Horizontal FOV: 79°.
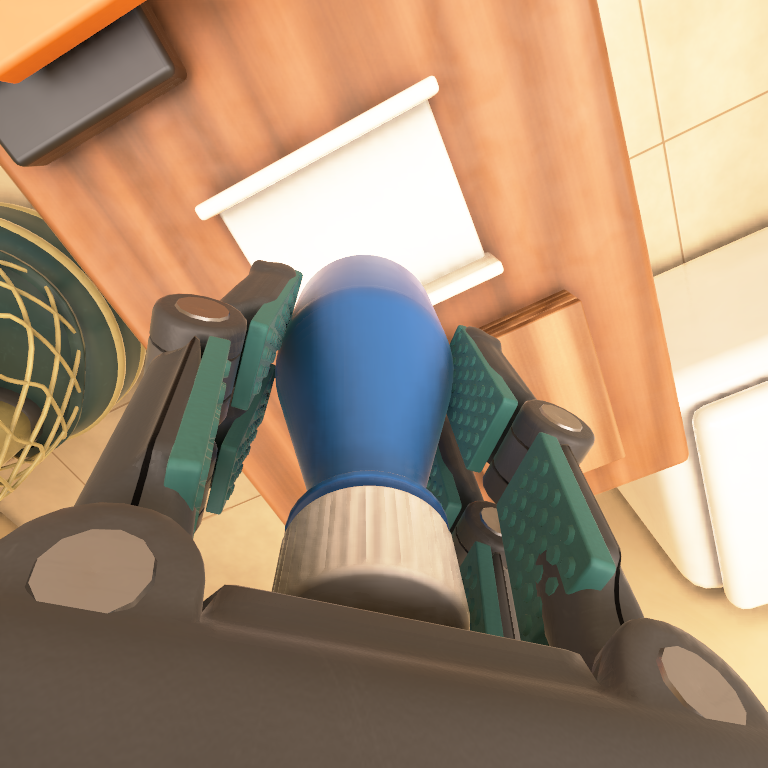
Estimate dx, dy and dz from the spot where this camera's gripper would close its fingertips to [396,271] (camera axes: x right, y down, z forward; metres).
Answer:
(0.012, -0.041, 0.021)

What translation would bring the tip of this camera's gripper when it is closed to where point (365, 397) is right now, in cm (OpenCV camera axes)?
(0.4, -0.2, -3.6)

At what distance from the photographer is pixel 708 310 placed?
37.02 inches

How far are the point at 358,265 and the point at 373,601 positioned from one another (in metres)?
0.11

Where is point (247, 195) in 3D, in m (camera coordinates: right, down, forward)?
(-0.087, -0.121, 0.296)

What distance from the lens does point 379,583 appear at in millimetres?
57

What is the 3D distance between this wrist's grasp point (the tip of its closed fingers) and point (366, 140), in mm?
242

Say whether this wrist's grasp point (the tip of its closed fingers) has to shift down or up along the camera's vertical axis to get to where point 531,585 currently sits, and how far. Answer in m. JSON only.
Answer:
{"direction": "down", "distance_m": 0.027}

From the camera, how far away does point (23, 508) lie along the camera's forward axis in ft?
4.75

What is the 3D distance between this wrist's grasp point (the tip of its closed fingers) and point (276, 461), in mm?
325

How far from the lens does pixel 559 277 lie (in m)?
0.36

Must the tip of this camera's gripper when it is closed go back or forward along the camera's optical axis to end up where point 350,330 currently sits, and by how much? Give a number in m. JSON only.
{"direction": "back", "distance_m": 0.019}

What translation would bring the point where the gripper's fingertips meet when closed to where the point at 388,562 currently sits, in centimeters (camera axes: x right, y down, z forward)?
(0.8, 1.8, -7.2)

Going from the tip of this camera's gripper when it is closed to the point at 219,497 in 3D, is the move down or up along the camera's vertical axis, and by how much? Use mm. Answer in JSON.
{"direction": "down", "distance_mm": 22}

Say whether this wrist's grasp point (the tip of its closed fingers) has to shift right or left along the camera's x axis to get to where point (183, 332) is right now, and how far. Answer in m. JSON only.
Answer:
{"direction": "left", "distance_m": 0.025}

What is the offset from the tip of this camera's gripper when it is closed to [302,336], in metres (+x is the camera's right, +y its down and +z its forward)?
(-0.013, -0.016, -0.012)

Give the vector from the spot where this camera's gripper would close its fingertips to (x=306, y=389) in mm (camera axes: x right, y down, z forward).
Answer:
(-9, -3, -27)

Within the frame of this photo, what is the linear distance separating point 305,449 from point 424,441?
2.4cm

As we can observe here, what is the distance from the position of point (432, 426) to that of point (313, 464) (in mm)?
28

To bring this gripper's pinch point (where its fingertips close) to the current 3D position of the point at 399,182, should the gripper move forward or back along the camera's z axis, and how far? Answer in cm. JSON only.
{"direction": "forward", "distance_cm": 19.0}
